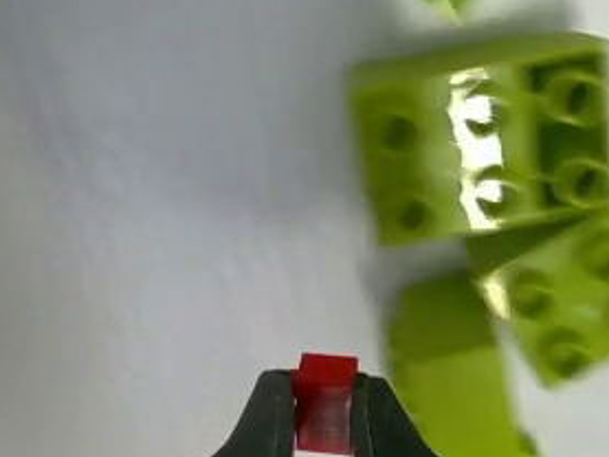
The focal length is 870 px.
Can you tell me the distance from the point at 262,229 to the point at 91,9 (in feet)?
0.18

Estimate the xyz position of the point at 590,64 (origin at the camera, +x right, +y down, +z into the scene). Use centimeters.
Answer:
(5.0, -2.9, 15.1)

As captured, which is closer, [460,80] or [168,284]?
[460,80]

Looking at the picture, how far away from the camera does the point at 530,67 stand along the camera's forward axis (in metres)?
0.15

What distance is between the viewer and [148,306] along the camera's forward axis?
0.19 m

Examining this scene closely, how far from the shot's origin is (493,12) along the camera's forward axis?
164 millimetres

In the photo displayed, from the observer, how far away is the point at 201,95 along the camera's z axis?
0.17 m

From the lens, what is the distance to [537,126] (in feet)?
0.51

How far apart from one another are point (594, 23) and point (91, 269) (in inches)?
4.54

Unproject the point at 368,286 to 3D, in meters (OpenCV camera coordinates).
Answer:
(0.014, 0.013, 0.189)

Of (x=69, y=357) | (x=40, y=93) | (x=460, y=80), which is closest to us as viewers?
(x=460, y=80)

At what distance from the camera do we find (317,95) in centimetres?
17.2

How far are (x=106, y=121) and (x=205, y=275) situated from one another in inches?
1.53

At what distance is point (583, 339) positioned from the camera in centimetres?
17.1

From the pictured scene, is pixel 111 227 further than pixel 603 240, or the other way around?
pixel 111 227

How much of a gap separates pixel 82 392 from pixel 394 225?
0.294 feet

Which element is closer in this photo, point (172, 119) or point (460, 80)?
point (460, 80)

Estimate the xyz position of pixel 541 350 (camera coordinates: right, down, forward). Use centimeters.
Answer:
(4.8, 2.5, 17.2)

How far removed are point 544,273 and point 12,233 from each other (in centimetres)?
11.1

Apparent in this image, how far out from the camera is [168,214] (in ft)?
0.60

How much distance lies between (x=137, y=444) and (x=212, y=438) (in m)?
0.02

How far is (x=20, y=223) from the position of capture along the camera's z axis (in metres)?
0.19

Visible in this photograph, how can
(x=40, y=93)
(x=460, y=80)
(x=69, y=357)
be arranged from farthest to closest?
(x=69, y=357) > (x=40, y=93) > (x=460, y=80)
